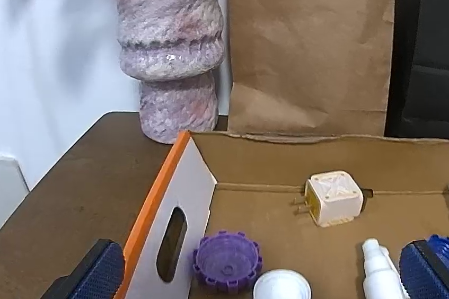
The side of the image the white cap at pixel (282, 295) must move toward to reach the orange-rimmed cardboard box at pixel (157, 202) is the left.
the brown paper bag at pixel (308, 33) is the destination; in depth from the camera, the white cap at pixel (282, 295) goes farther
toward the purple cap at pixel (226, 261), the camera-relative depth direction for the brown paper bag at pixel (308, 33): closer
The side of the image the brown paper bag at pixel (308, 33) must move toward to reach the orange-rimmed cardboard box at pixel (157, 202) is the left.
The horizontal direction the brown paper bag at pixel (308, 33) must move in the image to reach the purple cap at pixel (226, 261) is left.
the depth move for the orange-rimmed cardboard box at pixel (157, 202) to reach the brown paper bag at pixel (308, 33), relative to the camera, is farther
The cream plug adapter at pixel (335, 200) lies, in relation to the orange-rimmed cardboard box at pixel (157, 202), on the right side of it in the image.
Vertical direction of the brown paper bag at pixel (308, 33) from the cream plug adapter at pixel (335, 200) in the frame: up
